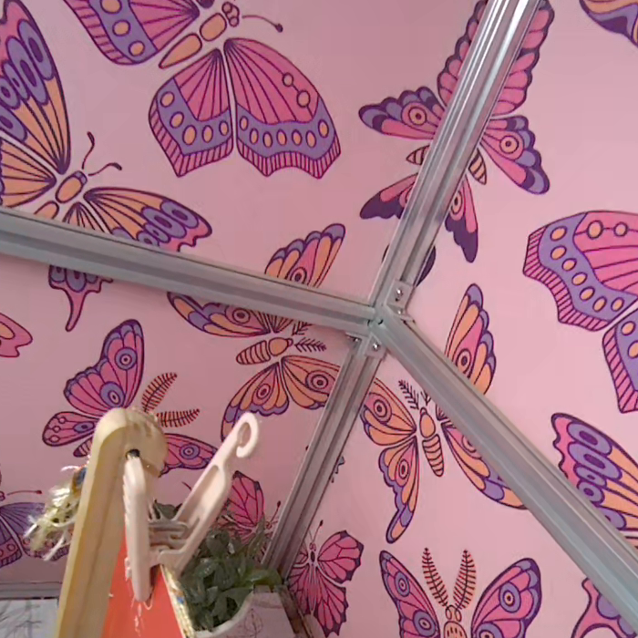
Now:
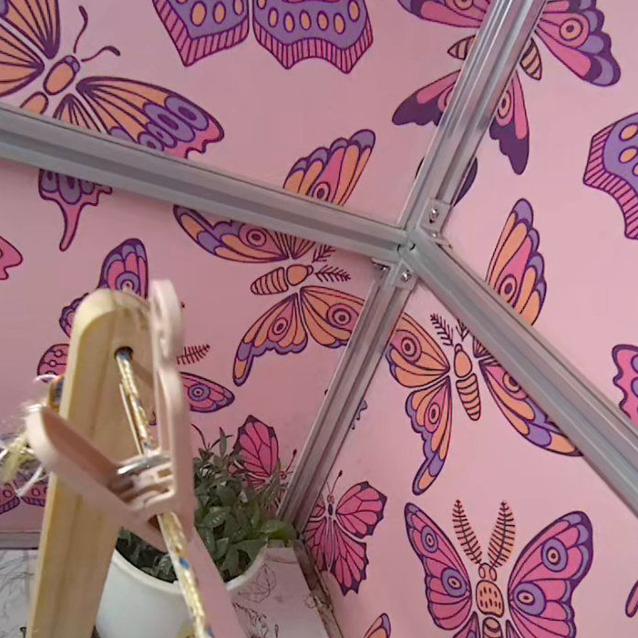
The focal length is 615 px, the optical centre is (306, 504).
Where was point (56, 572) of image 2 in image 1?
[73, 622]
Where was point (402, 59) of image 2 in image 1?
[367, 166]
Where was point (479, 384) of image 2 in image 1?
[442, 444]
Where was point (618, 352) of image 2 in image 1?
[556, 419]
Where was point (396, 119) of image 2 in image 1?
[363, 214]
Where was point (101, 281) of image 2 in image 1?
[102, 356]
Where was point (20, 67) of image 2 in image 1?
[35, 182]
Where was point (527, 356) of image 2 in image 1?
[479, 422]
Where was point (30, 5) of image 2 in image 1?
[45, 133]
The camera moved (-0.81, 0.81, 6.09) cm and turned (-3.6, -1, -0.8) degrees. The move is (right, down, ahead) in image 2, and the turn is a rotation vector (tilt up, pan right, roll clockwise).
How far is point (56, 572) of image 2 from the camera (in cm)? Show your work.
Match in image 1: (73, 622)
Lens distortion: small, but non-square pixels can throw off triangulation
Estimated depth ≈ 25.9 cm
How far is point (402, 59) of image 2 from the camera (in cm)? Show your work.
Match in image 1: (367, 166)
Lens distortion: small, but non-square pixels can throw off triangulation
Estimated depth ≈ 55.2 cm
